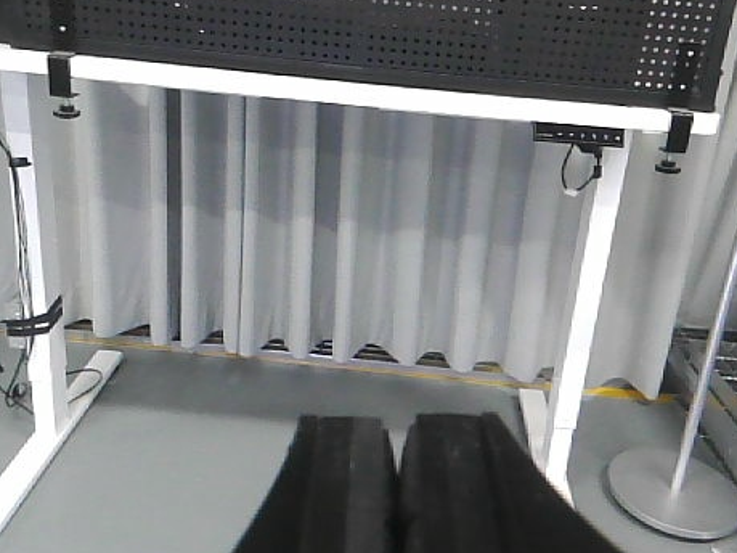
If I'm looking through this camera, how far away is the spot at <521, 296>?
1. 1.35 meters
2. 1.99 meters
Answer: 2
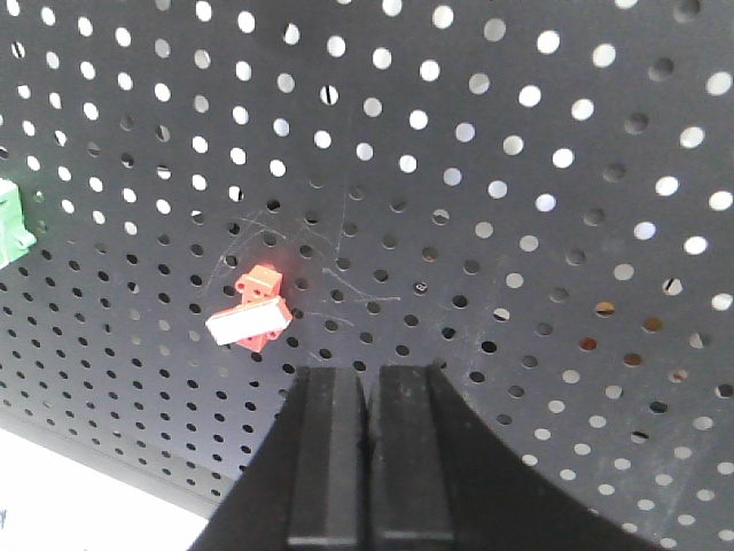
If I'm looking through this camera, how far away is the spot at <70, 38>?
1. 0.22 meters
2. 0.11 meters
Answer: 1
